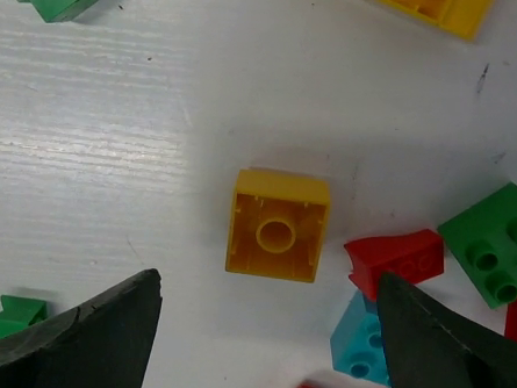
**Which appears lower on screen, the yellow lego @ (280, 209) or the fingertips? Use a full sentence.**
The fingertips are lower in the image.

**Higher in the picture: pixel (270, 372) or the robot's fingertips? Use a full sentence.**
The robot's fingertips are higher in the picture.

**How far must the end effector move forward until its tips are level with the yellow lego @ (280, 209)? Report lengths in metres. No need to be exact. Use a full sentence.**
The yellow lego @ (280, 209) lies ahead of the gripper tips, along the gripper axis, by 0.02 m.

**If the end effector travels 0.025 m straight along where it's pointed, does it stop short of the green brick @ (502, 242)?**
no

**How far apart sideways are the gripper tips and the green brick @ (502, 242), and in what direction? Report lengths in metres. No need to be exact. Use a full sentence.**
The lateral shift required before the jaws line up with the green brick @ (502, 242) is 0.08 m right.

